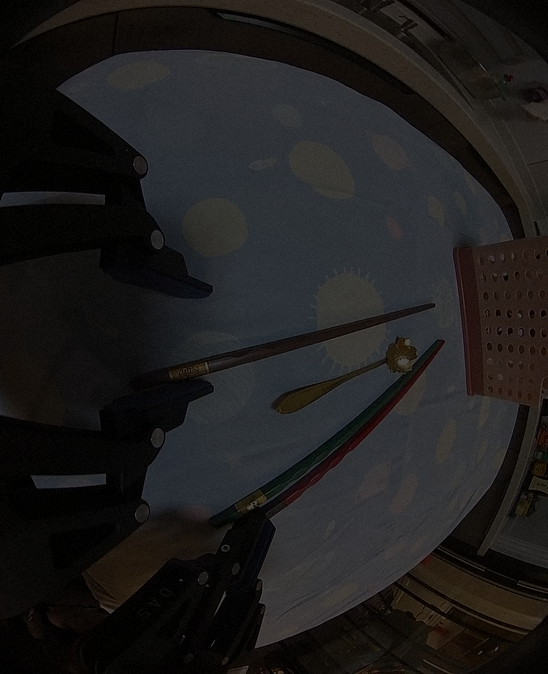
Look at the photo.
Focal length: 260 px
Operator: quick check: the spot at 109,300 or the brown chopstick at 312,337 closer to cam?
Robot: the spot at 109,300
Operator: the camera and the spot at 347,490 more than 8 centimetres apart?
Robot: yes
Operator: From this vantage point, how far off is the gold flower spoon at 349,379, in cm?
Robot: roughly 16.5 centimetres
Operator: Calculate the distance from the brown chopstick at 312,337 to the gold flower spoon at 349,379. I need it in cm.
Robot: roughly 4.2 centimetres
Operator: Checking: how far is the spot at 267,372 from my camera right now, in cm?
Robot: roughly 14.0 centimetres
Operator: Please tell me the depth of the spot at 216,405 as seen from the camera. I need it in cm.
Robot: roughly 12.9 centimetres
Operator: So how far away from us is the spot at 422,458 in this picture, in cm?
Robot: roughly 21.3 centimetres
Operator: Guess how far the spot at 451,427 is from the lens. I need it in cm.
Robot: roughly 23.8 centimetres
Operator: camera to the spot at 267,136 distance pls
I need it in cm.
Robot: roughly 13.3 centimetres
